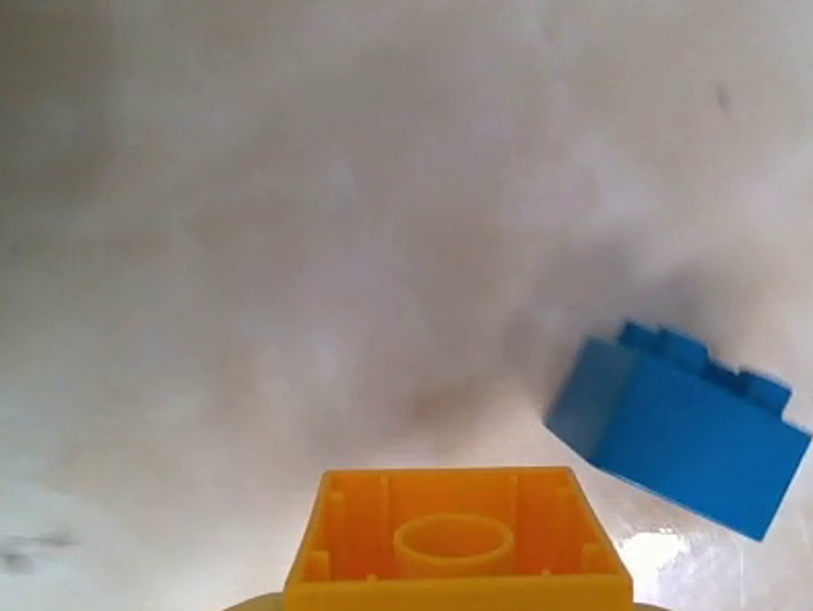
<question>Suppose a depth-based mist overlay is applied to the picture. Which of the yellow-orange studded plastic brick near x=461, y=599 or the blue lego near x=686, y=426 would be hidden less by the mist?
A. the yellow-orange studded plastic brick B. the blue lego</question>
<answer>A. the yellow-orange studded plastic brick</answer>
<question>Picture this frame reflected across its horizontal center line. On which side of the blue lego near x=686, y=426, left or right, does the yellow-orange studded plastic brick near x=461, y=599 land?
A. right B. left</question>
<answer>B. left</answer>
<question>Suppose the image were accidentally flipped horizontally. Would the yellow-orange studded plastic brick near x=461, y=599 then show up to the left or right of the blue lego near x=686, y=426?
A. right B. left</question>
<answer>A. right</answer>
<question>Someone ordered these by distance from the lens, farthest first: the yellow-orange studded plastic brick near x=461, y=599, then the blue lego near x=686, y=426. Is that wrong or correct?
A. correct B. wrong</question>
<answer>B. wrong</answer>
